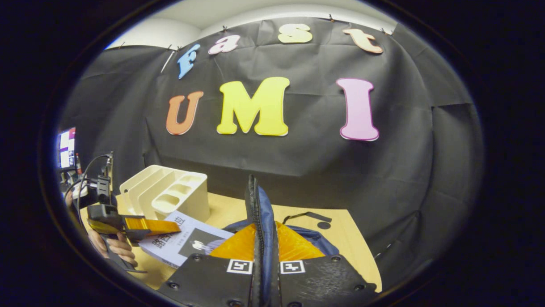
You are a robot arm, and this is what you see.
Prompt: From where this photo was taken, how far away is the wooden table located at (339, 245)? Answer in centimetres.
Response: Roughly 35 cm.

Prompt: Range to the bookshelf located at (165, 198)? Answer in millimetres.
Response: Roughly 353 mm.

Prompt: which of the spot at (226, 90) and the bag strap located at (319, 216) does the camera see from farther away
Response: The spot at (226, 90).

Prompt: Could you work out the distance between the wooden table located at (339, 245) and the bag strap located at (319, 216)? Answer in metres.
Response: Roughly 0.21 m.

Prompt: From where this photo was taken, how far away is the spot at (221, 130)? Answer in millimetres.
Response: Roughly 694 mm.

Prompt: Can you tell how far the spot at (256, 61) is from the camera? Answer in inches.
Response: Roughly 25 in.

